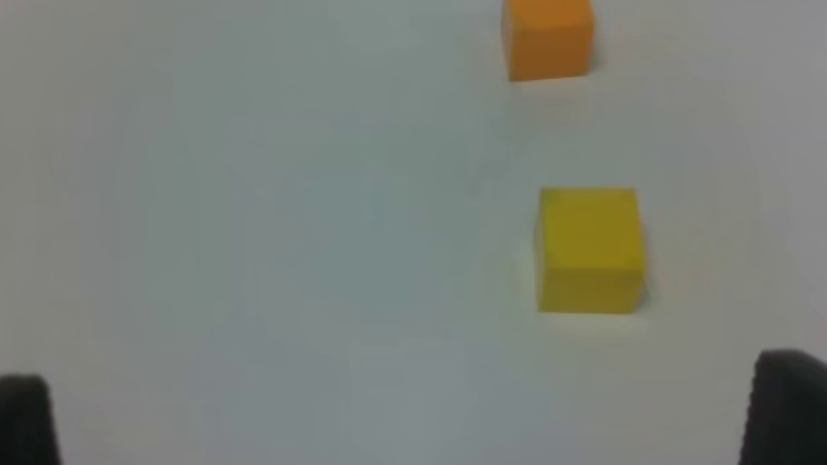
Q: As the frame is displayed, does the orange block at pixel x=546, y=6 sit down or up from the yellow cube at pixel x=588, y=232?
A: up
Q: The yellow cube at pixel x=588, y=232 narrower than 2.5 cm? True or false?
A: false
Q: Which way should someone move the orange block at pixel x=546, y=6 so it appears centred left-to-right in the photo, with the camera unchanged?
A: left
